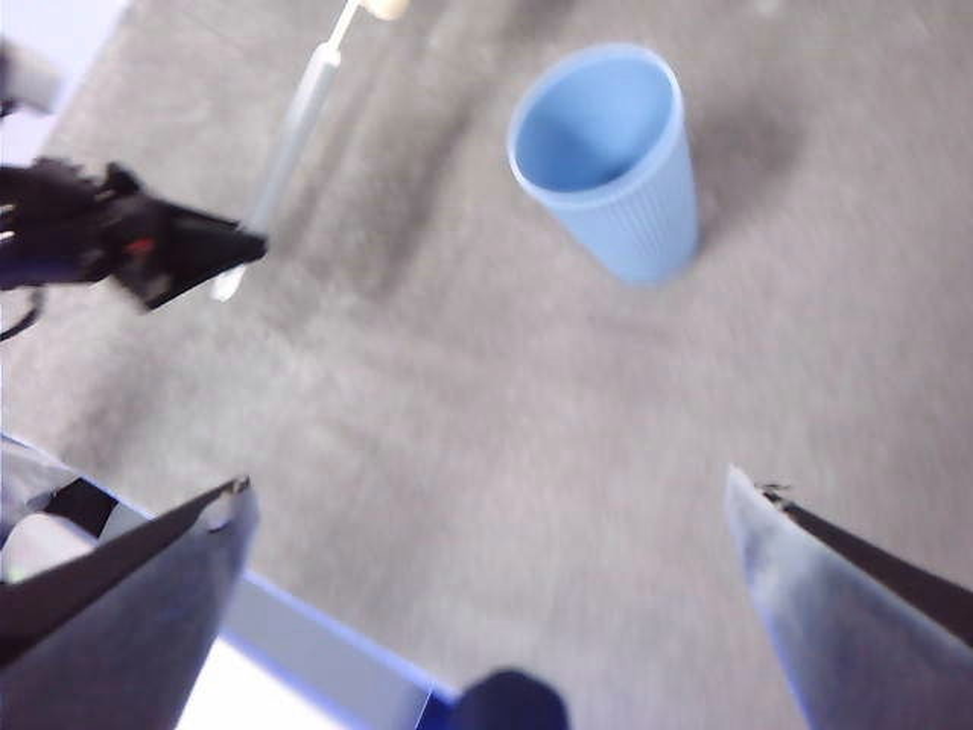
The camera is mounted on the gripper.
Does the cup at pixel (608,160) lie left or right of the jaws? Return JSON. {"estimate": "right"}
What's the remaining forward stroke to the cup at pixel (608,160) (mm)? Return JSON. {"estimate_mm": 283}
